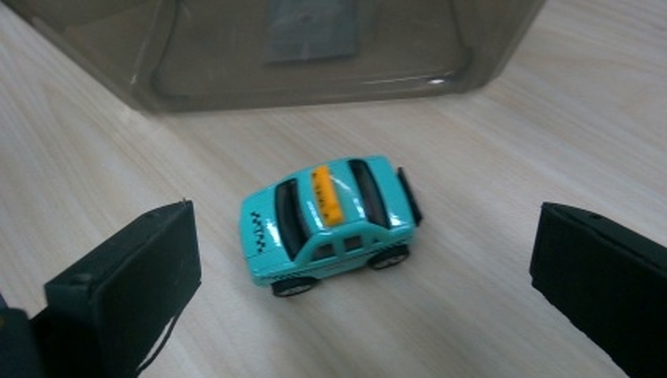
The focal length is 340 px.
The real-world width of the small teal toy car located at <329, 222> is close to 1.5 in.
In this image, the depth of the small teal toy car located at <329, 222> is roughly 4.4 in.
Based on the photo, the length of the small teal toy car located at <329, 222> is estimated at 2.5 in.
